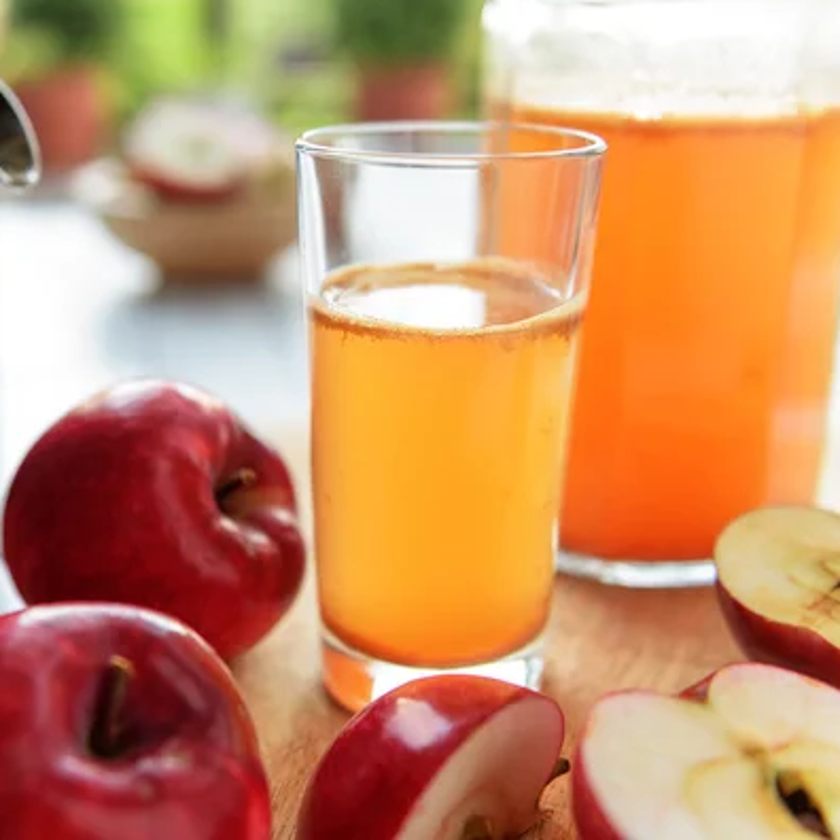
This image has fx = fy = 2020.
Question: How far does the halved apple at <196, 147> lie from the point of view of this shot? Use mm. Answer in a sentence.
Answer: The depth of the halved apple at <196, 147> is 920 mm.

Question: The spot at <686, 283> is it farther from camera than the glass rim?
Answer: Yes.

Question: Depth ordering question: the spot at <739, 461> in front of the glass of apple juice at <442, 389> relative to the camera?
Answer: No.

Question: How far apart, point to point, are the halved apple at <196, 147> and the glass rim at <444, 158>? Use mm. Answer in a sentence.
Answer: As the crow flies, the halved apple at <196, 147> to the glass rim at <444, 158> is 469 mm.

